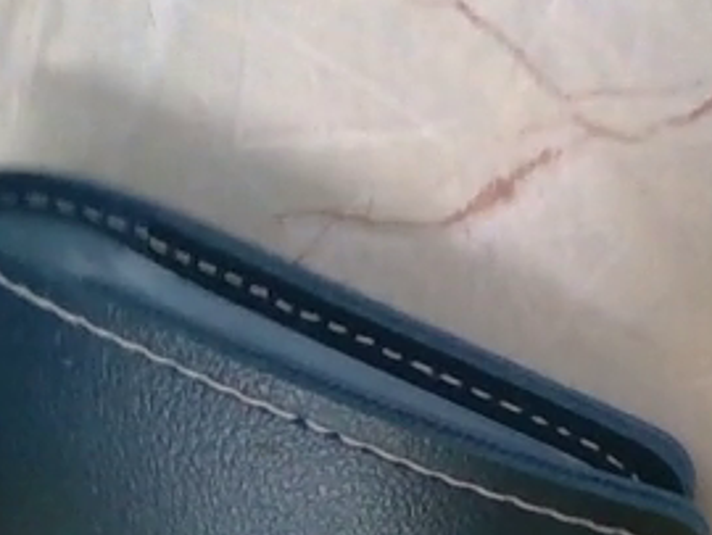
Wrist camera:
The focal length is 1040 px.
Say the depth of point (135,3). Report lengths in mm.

103

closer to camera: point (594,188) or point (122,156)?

point (594,188)

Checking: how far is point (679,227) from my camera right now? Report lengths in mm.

78

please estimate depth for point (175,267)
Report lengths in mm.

98

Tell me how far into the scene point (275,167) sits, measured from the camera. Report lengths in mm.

99

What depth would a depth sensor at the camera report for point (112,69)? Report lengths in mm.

107

